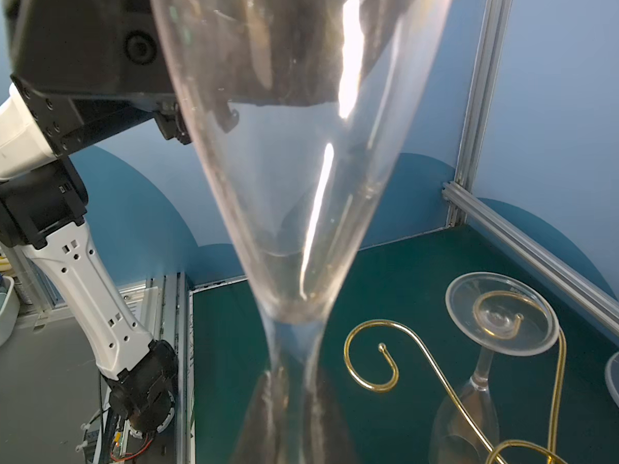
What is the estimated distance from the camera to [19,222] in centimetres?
33.7

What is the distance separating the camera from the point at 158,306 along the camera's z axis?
0.745 m

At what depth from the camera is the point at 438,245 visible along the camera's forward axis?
87.7 centimetres

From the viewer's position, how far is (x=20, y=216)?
33.6 centimetres

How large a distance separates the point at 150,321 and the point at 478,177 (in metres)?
0.823

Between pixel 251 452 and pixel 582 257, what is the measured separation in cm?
79.8

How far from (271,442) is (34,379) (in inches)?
29.88

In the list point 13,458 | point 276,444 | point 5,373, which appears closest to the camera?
point 276,444

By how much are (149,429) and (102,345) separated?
16.9 centimetres

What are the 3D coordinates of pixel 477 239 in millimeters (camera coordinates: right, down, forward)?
(407, 12, 886)

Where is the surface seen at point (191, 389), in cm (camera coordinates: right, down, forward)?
(-20.2, 24.4, 60.2)

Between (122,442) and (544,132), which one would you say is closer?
(122,442)

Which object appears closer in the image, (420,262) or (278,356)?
(278,356)

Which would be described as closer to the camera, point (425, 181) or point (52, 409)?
point (52, 409)

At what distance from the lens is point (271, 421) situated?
7.5cm

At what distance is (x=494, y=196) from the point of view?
2.787 ft

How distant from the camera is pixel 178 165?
0.685m

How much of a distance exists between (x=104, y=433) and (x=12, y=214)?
0.374 m

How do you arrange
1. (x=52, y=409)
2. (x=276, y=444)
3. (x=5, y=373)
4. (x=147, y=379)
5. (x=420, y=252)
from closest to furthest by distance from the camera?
(x=276, y=444) < (x=147, y=379) < (x=52, y=409) < (x=5, y=373) < (x=420, y=252)

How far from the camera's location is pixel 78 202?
1.269 ft

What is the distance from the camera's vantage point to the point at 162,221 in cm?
74.5

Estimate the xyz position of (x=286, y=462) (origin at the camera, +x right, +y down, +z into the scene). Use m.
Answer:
(-0.005, 0.042, 0.074)

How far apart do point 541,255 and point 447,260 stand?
177mm
